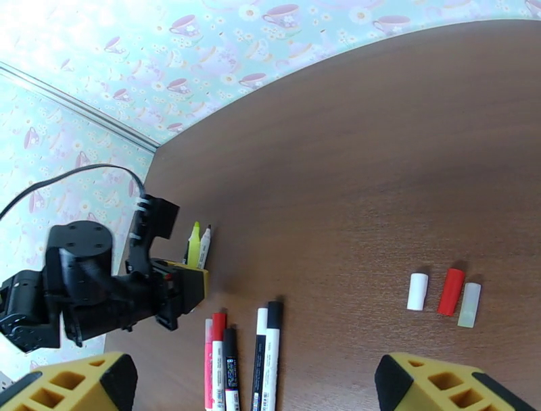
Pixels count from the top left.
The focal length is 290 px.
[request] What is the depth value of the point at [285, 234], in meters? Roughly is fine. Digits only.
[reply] 0.35
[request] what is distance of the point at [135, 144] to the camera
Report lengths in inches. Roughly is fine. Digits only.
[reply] 33
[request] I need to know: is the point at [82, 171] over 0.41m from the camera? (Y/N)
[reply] Y
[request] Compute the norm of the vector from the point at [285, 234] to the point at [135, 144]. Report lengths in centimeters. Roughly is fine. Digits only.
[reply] 70
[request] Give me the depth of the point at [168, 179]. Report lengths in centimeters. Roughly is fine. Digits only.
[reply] 66
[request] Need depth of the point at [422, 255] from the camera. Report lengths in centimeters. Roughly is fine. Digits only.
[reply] 23
